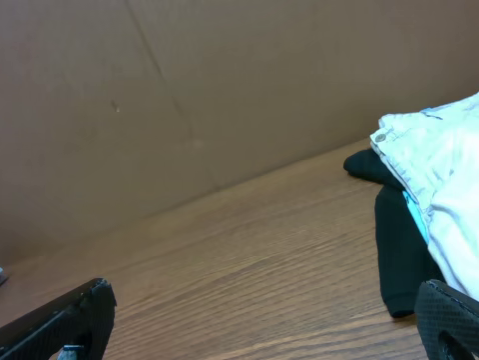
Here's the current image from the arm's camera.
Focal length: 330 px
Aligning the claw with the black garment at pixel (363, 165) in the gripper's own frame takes 5.8 inches right and 4.5 inches down.
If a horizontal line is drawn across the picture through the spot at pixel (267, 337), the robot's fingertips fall above it.
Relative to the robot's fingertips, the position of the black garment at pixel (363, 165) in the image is higher.
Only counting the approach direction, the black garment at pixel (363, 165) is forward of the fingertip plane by 15.2 inches.
